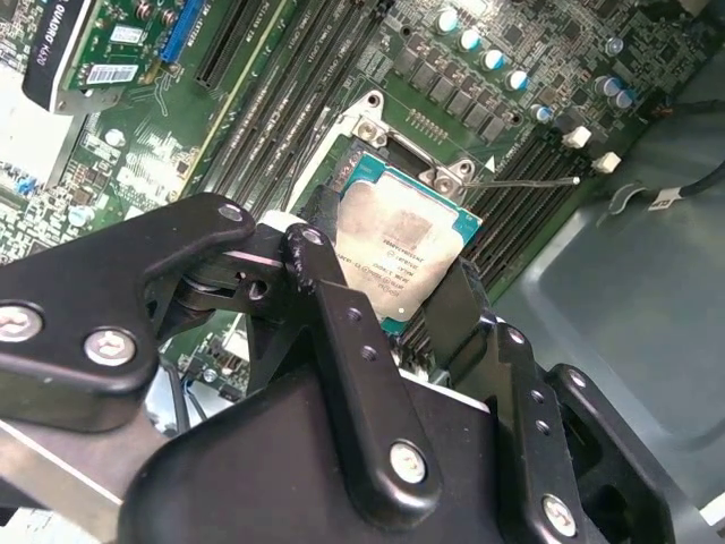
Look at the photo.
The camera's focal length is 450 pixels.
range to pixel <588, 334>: 7.5 in
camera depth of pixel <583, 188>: 9.1 in
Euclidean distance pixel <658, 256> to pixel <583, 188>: 2.4 in
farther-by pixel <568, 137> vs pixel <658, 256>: 1.1 in
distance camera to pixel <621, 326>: 7.0 in
